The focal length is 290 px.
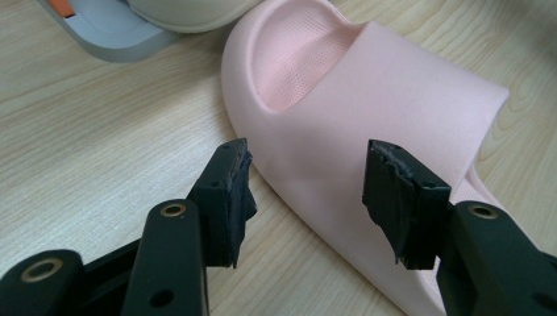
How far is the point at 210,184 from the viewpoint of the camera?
75 millimetres

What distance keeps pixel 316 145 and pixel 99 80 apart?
12.3 centimetres

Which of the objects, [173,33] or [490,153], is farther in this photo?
[490,153]

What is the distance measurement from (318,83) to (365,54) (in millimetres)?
27

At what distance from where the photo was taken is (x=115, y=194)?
139mm

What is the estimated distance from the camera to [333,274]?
0.520 ft

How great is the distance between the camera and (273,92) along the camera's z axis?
0.162 meters

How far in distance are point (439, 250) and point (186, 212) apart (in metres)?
0.067

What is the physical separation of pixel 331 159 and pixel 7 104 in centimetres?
15.8

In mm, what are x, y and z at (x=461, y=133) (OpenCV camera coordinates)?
(73, -10, 113)

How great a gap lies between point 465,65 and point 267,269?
0.817 feet

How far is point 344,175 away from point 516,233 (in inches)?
2.79

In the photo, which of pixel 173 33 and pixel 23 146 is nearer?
pixel 23 146

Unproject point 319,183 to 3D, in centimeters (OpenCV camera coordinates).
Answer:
(1.9, 1.2, 13.6)

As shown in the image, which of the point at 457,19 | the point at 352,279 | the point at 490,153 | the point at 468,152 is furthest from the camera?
the point at 457,19

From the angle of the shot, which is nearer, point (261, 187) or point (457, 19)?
point (261, 187)

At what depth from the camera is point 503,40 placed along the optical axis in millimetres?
287

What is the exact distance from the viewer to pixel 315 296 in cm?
15.2

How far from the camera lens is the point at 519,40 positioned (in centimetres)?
29.6

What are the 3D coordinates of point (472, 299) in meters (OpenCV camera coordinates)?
(0.043, 0.032, 0.063)

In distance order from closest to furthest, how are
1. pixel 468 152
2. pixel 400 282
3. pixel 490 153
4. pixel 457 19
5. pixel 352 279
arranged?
pixel 468 152 < pixel 400 282 < pixel 352 279 < pixel 490 153 < pixel 457 19

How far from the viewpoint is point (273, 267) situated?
150mm

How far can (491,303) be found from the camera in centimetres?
5.1
